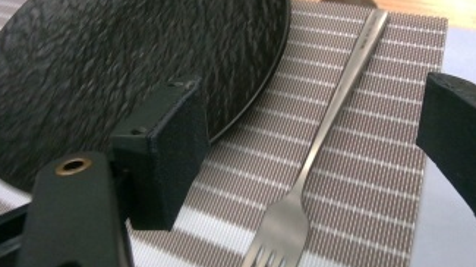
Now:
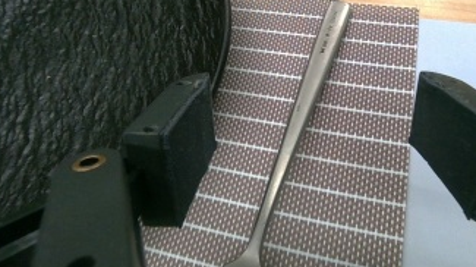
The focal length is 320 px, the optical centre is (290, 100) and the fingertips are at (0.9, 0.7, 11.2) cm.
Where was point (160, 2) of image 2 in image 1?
[232, 2]
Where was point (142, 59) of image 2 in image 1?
[215, 45]
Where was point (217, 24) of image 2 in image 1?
[279, 19]
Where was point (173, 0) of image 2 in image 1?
[243, 1]
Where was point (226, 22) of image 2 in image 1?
[286, 19]
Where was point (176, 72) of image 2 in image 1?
[243, 56]
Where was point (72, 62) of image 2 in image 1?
[160, 45]
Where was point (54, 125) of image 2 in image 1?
[144, 90]
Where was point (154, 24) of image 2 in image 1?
[226, 18]
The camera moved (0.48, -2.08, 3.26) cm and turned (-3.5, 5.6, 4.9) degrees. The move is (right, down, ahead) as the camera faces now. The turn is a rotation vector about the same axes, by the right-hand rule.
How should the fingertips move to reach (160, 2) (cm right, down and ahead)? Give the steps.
Same point in image 1: (232, 2)
Lens distortion: small
Corrected for the turn = (232, 2) rotated by (3.5, -5.6, -4.9) degrees = (188, -16)
Shift in x = 188 - 160 = 28 px
Pixels from centre = 188 - 290 = -102 px
Depth = (focal length · move right - pixels from centre · move ahead) / shift = (320 · 0.48 - (-102) · 3.26) / 28 = (153.6 - (-332.52)) / 28 = 486.12 / 28 = 17.4 cm
Right of the camera = (x - centre x) · depth / focal length = (160 - 290) · 17.4 / 320 = -7.1 cm
Down from the camera = (y - centre y) · depth / focal length = (2 - 100) · 17.4 / 320 = -5.3 cm
Offset = (right, down, depth) - fingertips = (-7.1, -5.3, 17.4) - (0.9, 0.7, 11.2) = (-8.0, -6.0, 6.2) cm
Would the fingertips close on that exact spot? no
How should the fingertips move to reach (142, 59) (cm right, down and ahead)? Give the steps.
Same point in image 1: (215, 45)
Lens distortion: small
Corrected for the turn = (215, 45) rotated by (3.5, -5.6, -4.9) degrees = (174, 31)
Shift in x = 174 - 142 = 32 px
Pixels from centre = 174 - 290 = -116 px
Depth = (focal length · move right - pixels from centre · move ahead) / shift = (320 · 0.48 - (-116) · 3.26) / 32 = (153.6 - (-378.16)) / 32 = 531.76 / 32 = 16.6 cm
Right of the camera = (x - centre x) · depth / focal length = (142 - 290) · 16.6 / 320 = -7.7 cm
Down from the camera = (y - centre y) · depth / focal length = (59 - 100) · 16.6 / 320 = -2.1 cm
Offset = (right, down, depth) - fingertips = (-7.7, -2.1, 16.6) - (0.9, 0.7, 11.2) = (-8.6, -2.8, 5.4) cm
Would the fingertips close on that exact spot? no
